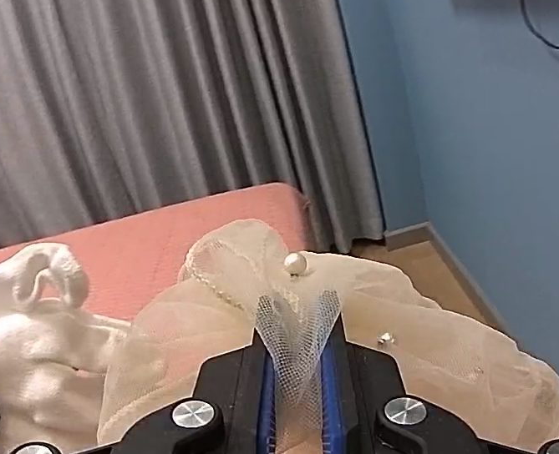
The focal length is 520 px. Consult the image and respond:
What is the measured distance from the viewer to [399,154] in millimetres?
1770

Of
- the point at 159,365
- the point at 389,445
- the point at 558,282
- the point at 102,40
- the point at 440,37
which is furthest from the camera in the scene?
the point at 102,40

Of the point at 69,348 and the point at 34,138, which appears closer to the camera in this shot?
the point at 69,348

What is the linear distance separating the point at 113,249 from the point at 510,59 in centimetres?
98.3

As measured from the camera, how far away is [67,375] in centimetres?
15.5

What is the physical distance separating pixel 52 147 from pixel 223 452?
1.809 metres

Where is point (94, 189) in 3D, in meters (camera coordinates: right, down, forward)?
(-0.668, -0.129, 1.780)

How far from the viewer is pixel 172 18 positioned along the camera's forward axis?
1.567 metres

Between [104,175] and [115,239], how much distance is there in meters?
0.554

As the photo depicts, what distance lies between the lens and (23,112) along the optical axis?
5.402ft

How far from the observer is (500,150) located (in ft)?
3.331

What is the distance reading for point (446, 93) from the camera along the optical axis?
1253 millimetres

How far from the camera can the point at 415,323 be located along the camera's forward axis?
0.137 m

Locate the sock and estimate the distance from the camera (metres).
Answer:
(22, 339), 0.155 metres

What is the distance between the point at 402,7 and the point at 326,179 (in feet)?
2.156

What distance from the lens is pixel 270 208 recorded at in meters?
1.249

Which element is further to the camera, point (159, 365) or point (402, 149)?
point (402, 149)

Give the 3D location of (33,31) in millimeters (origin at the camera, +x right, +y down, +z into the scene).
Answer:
(-865, -663, 1561)
